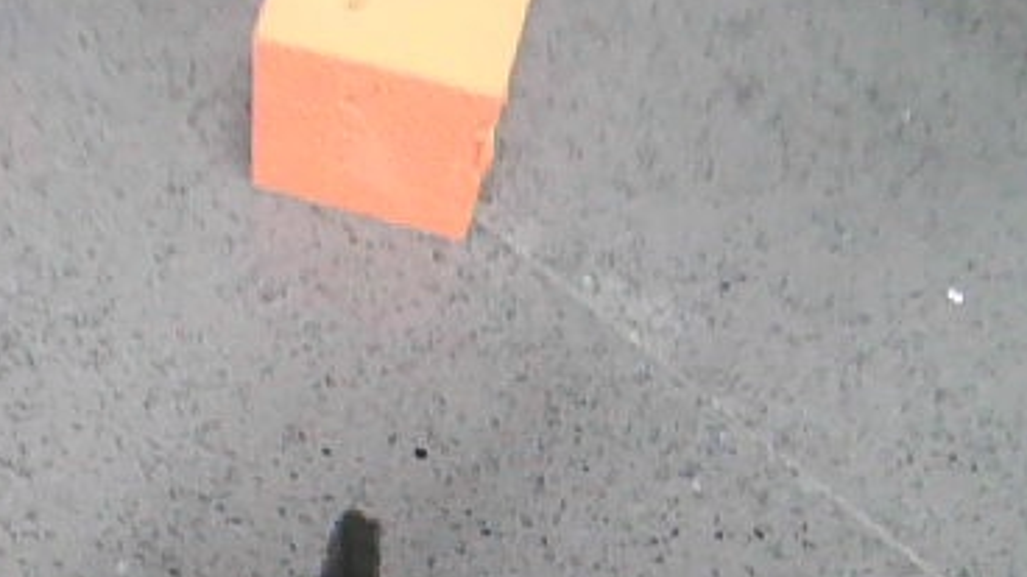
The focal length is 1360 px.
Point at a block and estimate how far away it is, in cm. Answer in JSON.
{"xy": [392, 15], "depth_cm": 31.7}
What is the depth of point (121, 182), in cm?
36.6
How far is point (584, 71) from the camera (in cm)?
38.9
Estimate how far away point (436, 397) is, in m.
0.34
